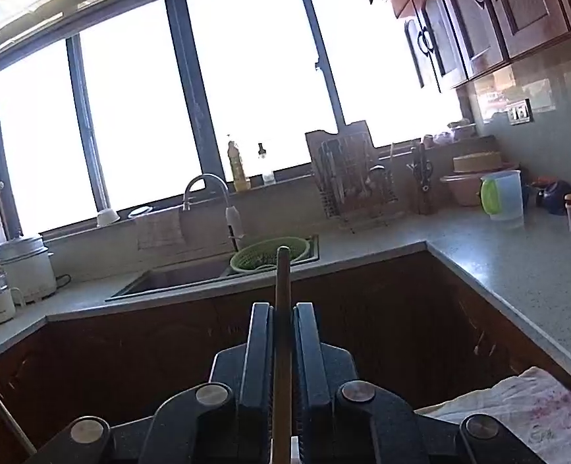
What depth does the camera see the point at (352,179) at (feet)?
5.1 ft.
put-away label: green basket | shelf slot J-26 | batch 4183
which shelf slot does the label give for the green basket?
the label says shelf slot J-26.
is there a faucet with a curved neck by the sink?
yes, there's a curved faucet at the sink.
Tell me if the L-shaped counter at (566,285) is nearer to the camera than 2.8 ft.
Yes.
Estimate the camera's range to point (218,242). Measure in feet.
6.0 ft.
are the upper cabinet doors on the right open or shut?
they're shut
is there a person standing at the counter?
no, there's nobody in view.
